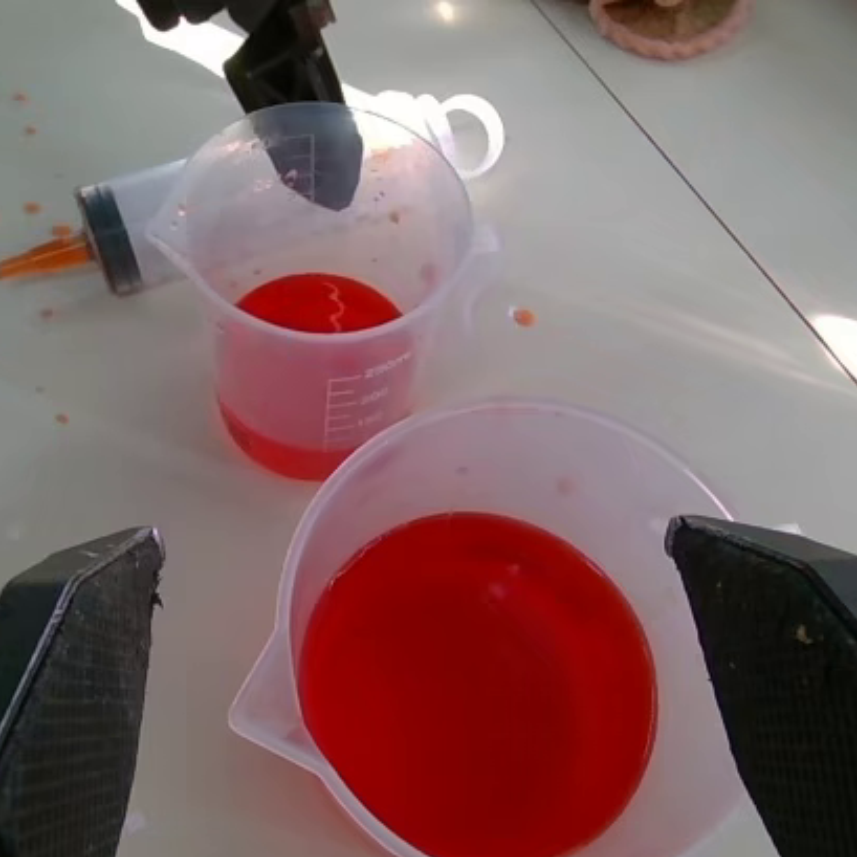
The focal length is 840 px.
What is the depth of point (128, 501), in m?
0.265
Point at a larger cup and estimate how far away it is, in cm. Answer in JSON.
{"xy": [315, 187], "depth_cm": 24.0}
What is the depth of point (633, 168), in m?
0.346
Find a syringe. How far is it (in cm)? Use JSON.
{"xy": [118, 208], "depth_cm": 27.5}
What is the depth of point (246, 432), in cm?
26.2
